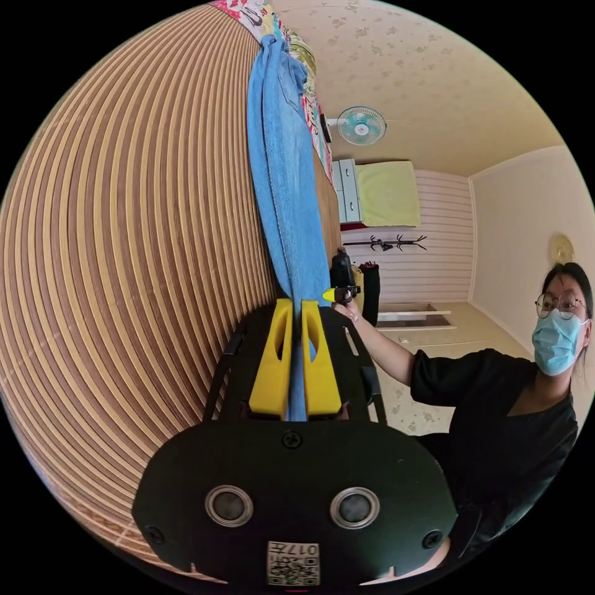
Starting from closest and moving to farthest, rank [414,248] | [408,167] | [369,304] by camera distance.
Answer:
[369,304] → [408,167] → [414,248]

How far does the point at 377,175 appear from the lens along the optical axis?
201.4cm

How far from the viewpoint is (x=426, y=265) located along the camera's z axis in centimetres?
264.7

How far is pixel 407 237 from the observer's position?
249.2 cm

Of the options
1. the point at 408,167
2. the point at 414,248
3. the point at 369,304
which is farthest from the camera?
the point at 414,248

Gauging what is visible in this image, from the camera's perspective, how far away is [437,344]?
1.817 m

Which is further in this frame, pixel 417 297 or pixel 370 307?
pixel 417 297

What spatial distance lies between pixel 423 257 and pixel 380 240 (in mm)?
892

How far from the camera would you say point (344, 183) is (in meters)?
2.048

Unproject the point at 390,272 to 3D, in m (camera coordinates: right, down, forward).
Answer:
(1.603, -0.560, 2.820)

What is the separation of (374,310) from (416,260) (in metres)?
2.555

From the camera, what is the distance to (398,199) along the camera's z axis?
209.2cm

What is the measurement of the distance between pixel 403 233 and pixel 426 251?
58.7 cm

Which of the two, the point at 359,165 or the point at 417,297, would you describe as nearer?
the point at 359,165

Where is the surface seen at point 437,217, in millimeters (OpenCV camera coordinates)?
(2463, -1540, 2306)

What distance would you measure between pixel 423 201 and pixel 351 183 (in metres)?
1.463

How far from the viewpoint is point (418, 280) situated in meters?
2.784

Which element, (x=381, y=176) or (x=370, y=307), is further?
(x=381, y=176)

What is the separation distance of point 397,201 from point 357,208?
0.689 meters

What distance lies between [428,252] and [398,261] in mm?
634

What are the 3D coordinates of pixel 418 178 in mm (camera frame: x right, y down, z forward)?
(2064, -2190, 2132)

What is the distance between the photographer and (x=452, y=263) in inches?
99.18

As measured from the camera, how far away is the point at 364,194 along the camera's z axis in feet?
7.148
